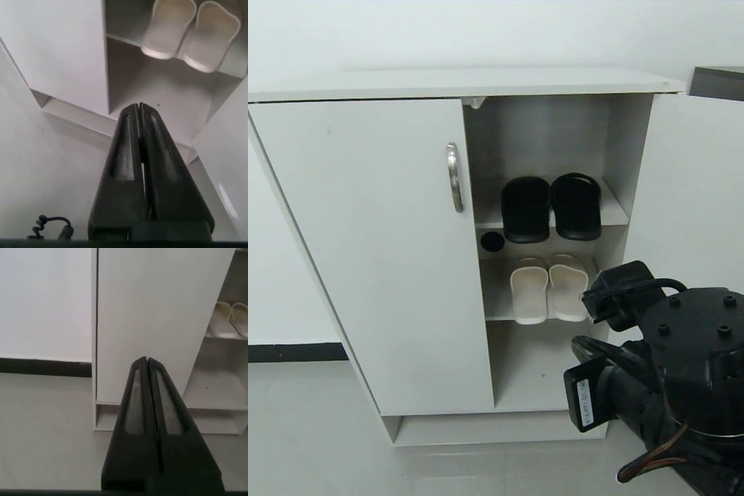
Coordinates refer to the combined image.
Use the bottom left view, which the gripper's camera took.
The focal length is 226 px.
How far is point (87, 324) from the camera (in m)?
0.688
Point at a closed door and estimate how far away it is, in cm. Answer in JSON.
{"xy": [158, 317], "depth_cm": 42.0}
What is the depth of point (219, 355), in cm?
76.9
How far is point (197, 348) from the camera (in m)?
0.475
